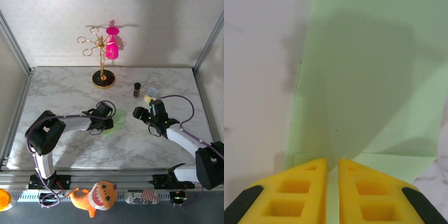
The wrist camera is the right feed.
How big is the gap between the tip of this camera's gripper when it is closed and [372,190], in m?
0.03

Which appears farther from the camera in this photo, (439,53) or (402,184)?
(439,53)

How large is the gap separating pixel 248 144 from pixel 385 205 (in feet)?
0.19

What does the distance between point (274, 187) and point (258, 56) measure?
5.1cm

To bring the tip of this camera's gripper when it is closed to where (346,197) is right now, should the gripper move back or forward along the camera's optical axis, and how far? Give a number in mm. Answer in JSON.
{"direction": "back", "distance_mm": 36}

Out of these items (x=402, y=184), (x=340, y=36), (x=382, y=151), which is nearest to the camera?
(x=402, y=184)

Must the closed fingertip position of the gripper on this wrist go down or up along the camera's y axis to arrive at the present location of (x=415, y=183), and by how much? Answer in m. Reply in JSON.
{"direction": "down", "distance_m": 0.019}

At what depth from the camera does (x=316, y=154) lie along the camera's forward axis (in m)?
0.09

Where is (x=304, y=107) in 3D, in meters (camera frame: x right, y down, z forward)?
(-0.014, -0.002, 0.084)

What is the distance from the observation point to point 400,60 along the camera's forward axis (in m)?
0.10

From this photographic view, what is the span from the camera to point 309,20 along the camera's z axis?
3.11 inches

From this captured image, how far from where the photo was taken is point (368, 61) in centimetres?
9.5

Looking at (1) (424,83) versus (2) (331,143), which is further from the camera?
(1) (424,83)

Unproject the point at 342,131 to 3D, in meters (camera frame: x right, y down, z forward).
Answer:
(0.003, 0.010, 0.095)

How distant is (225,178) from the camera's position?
75mm

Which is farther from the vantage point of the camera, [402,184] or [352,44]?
[352,44]

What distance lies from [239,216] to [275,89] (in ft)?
0.16

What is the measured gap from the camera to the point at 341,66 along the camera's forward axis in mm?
89

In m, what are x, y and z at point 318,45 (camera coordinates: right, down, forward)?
(-0.008, -0.030, 0.082)

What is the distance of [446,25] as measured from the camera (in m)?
0.11

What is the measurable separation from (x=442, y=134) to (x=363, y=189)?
0.09 meters

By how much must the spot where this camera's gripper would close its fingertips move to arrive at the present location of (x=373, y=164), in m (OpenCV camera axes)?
(0.023, 0.002, 0.012)

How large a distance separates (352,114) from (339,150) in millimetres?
20

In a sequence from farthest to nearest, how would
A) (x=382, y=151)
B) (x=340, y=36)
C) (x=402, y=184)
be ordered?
(x=382, y=151), (x=340, y=36), (x=402, y=184)

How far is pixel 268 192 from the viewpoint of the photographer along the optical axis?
0.06m

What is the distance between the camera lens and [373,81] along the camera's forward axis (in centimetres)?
9.8

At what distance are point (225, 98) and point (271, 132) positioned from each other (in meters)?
0.02
